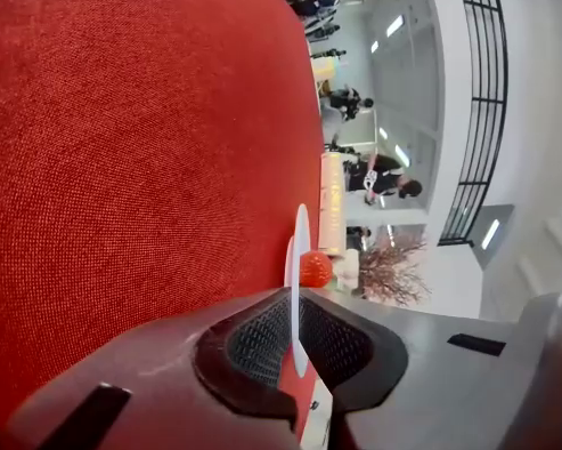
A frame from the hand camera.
From this vantage point, how far off is the strawberry located at 315,268? Round it.
=> 0.13 metres
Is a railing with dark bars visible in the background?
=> Yes, a railing with dark bars is visible in the background.
does the camera sit more than 1.9 metres from the spot at pixel 401,103
True or false?
=> true
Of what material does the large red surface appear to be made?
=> Woven fabric
What's the depth of the spot at pixel 213,282 in this frame? Round it.
=> 0.08 metres
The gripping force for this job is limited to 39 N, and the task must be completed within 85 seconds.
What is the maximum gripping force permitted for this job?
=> The maximum permitted gripping force is 39 N.
Is the spot at pixel 245,102 more distant from the camera than 0.2 metres? True or false?
=> false
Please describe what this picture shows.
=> The picture shows a sideways view of a gripper with dark, textured fingertips at a thin white object, beside a red surface and a strawberry-like item, with people and a railing in a bright indoor space behind.
